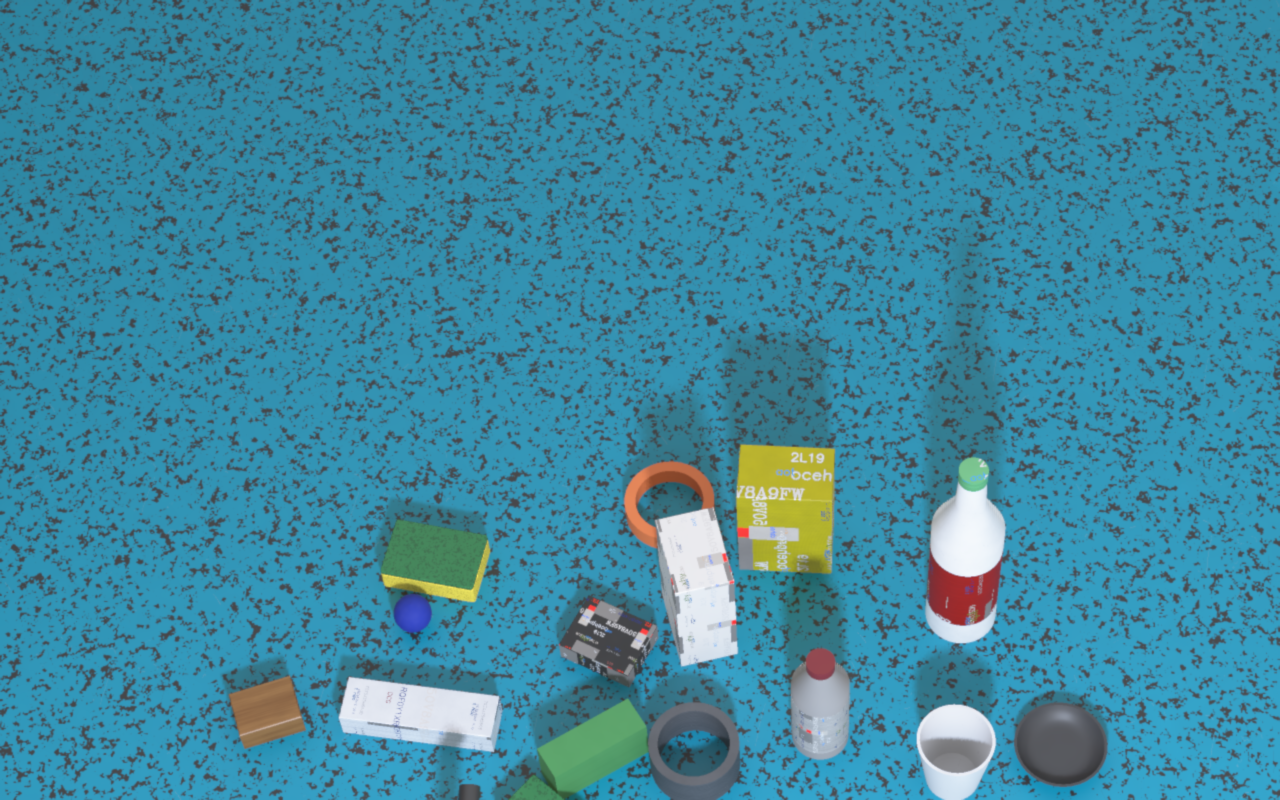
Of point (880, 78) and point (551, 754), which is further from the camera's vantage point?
point (880, 78)

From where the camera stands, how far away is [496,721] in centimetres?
299.8

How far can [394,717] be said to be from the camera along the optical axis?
2990 millimetres

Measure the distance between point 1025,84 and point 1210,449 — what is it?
1.823 ft

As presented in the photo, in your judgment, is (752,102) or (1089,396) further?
(752,102)

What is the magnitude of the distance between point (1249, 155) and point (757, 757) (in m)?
0.99

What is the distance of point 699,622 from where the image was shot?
2.97 meters

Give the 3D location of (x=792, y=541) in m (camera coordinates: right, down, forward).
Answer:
(0.165, 0.153, 3.043)

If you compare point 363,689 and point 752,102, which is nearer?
point 363,689

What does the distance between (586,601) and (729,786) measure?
10.32 inches

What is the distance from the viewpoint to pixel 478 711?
2988 millimetres

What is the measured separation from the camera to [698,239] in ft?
10.99

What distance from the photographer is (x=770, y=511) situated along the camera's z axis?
2.99m

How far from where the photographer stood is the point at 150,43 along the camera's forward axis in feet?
11.66

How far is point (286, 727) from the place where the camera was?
300.8 centimetres

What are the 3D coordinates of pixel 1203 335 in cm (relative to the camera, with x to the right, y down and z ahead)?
(64.9, -7.4, 323.9)

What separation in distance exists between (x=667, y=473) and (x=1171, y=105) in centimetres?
80.2
